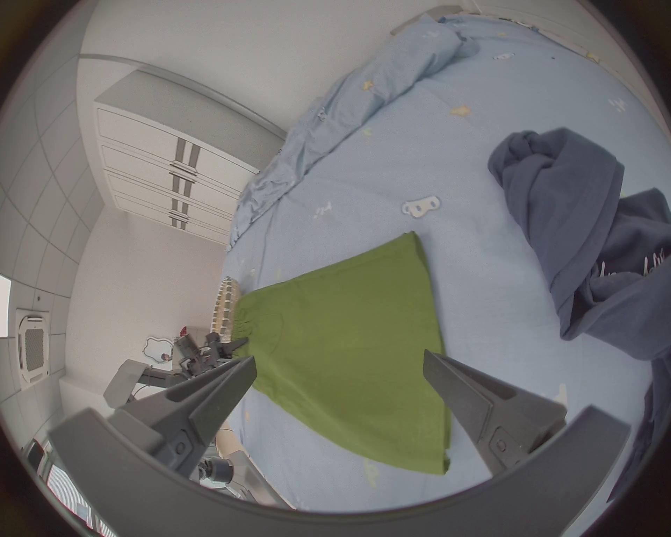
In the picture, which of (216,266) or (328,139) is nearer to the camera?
(328,139)

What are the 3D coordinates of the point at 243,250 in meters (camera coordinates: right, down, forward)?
(-0.467, -0.093, 0.865)

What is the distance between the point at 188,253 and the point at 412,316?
365.7 centimetres

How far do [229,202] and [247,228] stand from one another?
866mm

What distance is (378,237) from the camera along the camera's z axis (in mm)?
261

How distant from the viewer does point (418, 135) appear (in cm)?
25.1

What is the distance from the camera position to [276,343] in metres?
0.35

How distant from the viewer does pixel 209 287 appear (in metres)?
2.91

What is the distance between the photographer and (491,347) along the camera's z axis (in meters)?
0.12

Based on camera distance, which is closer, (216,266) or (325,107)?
(325,107)

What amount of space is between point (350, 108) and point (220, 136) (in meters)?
1.15

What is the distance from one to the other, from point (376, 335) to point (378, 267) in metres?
0.09

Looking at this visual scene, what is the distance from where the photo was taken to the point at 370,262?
0.26 metres

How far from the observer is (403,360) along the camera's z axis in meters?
0.18

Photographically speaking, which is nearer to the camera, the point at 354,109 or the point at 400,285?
the point at 400,285

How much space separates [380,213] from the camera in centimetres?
27.1

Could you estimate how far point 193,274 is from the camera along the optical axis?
8.953 ft

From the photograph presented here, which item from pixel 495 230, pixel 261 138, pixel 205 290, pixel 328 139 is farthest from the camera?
pixel 205 290

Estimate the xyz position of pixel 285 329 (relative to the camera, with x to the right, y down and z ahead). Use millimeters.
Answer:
(-99, 121, 349)

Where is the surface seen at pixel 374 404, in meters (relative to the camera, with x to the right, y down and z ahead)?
(0.045, 0.153, 0.174)

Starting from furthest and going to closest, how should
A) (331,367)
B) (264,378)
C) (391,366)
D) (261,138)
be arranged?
1. (261,138)
2. (264,378)
3. (331,367)
4. (391,366)

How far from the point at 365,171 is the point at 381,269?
210 millimetres

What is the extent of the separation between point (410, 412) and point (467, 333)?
9.7 centimetres
